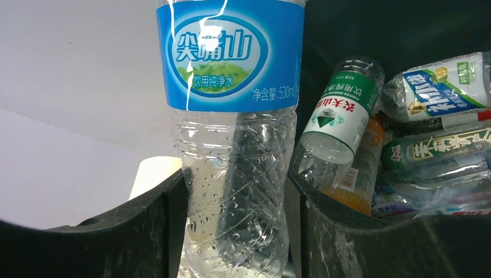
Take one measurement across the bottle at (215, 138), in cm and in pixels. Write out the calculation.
Actual span: about 5.7 cm
Edge pixels: (172, 138), (293, 138)
Span in pixels = 293 - 172 = 121 px
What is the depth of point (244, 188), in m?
0.114
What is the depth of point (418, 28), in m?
0.264
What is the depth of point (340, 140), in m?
0.264
